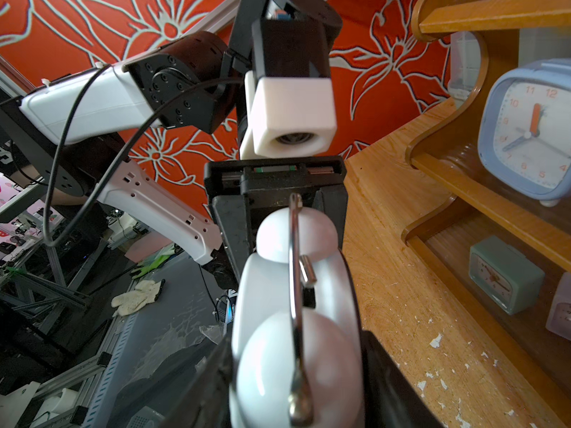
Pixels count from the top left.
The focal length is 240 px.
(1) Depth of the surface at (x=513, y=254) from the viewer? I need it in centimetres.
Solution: 24.8 cm
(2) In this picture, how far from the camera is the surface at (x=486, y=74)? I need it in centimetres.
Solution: 26.4 cm
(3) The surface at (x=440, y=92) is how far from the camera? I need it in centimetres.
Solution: 65.8 cm
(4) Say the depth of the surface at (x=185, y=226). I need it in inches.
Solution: 15.7 in
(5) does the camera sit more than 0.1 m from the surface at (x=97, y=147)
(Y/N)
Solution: Y
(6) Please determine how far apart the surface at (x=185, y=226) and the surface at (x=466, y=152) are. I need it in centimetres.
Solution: 41.1 cm
